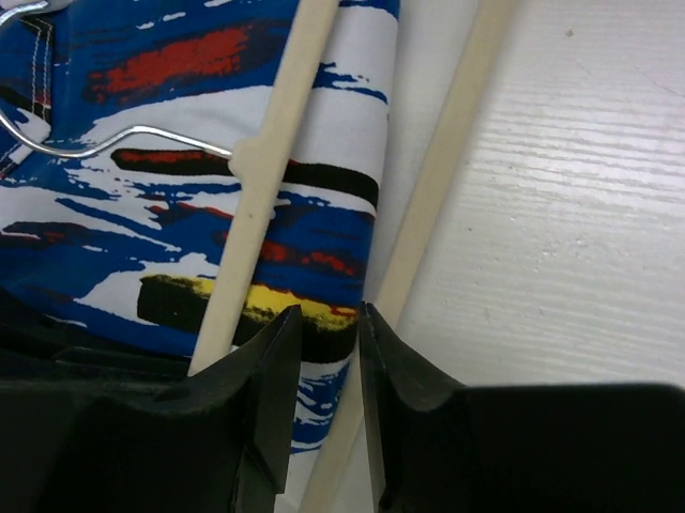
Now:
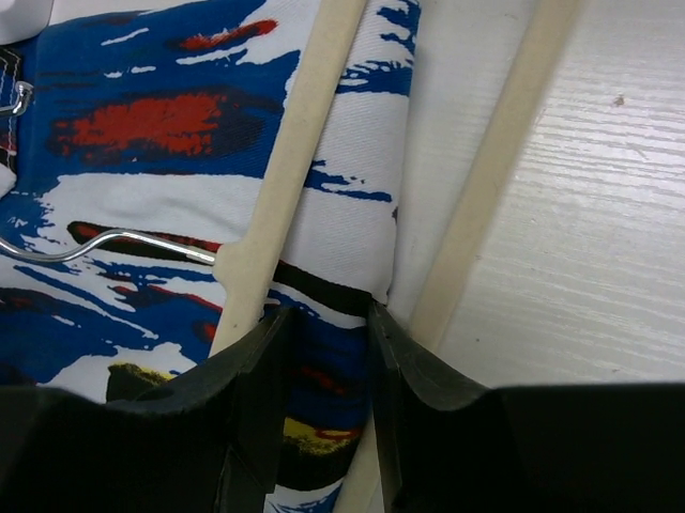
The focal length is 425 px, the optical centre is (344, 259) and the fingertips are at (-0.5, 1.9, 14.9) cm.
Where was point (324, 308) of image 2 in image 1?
[333, 194]
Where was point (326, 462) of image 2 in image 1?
[340, 337]
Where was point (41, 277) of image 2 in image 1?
[80, 207]
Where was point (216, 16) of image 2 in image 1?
out of view
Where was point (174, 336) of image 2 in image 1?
[197, 246]
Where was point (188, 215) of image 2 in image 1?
[215, 126]
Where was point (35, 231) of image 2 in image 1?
[79, 163]
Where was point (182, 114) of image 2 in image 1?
[212, 47]
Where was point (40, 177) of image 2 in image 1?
[75, 124]
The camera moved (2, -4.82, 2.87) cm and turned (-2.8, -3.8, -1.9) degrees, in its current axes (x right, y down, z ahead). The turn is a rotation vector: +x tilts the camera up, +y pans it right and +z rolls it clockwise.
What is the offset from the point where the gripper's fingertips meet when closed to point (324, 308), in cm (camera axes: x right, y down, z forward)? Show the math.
Match in image 1: (333, 194)
Lens distortion: small
Corrected for the turn = (333, 194) rotated by (2.8, 3.8, 1.9) degrees = (364, 173)
Disparity in y = 173 − 308 = -135 px
Pixels from centre = 173 − 259 = -86 px
Depth = (focal length × move down − pixels from centre × move ahead) / disparity = (425 × (-4.82) − (-86) × 2.87) / (-135) = (-2048.5 − (-246.82)) / (-135) = -1801.68 / (-135) = 13.3 cm
Right of the camera = (x − centre x) × depth / focal length = (324 − 344) × 13.3 / 425 = -0.6 cm
Down from the camera = (y − centre y) × depth / focal length = (308 − 259) × 13.3 / 425 = 1.5 cm
Offset = (right, down, depth) − fingertips = (-0.6, 1.5, 13.3) − (-0.5, 1.9, 14.9) = (-0.1, -0.4, -1.6) cm
Would closing now pinch that exact spot? maybe
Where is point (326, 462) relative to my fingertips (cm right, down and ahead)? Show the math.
Match in image 1: (340, 337)
Lens distortion: small
Corrected for the turn = (340, 337) rotated by (2.8, 3.8, 1.9) degrees = (366, 316)
Disparity in y = 316 − 462 = -146 px
Pixels from centre = 316 − 259 = 57 px
Depth = (focal length × move down − pixels from centre × move ahead) / disparity = (425 × (-4.82) − 57 × 2.87) / (-146) = (-2048.5 − 163.59) / (-146) = -2212.09 / (-146) = 15.2 cm
Right of the camera = (x − centre x) × depth / focal length = (326 − 344) × 15.2 / 425 = -0.6 cm
Down from the camera = (y − centre y) × depth / focal length = (462 − 259) × 15.2 / 425 = 7.3 cm
Offset = (right, down, depth) − fingertips = (-0.6, 7.3, 15.2) − (-0.5, 1.9, 14.9) = (-0.1, 5.4, 0.3) cm
Would closing now pinch that exact spot? no
